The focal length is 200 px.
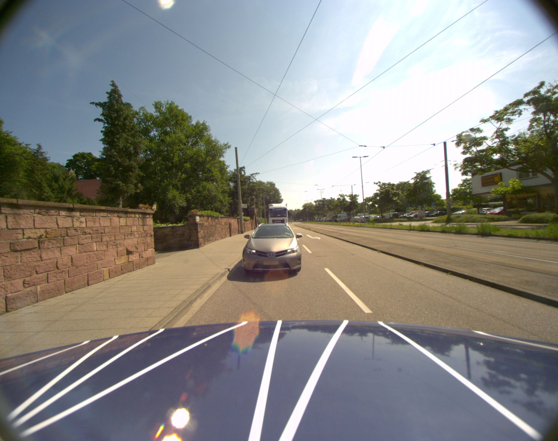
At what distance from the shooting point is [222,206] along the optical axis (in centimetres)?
3175

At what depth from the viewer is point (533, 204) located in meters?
24.6

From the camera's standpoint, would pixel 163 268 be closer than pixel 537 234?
Yes

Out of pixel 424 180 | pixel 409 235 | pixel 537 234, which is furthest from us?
pixel 424 180

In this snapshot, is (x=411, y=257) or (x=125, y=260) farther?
(x=411, y=257)

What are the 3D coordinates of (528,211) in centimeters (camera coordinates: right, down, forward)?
(2648, -114, 2085)

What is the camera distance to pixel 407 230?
56.7 feet

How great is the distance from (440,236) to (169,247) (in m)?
17.0

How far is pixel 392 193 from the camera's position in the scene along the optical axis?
131 ft

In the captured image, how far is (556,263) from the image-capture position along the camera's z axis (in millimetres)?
5580

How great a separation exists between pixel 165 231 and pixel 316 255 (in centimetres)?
914

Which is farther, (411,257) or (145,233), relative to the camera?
(411,257)

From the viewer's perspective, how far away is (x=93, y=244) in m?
4.92

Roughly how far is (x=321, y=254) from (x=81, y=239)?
27.1 ft

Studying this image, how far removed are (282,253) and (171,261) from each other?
5.78 m

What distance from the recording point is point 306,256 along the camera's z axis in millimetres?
8935

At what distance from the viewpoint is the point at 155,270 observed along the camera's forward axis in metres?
6.92

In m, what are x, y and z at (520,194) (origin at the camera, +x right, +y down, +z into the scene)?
(30.56, -3.51, 24.91)

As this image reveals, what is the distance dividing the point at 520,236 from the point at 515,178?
23093mm

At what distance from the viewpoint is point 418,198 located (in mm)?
39571

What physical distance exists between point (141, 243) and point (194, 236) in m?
4.90

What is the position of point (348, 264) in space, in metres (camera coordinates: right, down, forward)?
(2.47, 1.53, 7.09)

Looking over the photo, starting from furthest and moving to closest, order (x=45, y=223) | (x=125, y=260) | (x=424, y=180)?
(x=424, y=180) > (x=125, y=260) > (x=45, y=223)
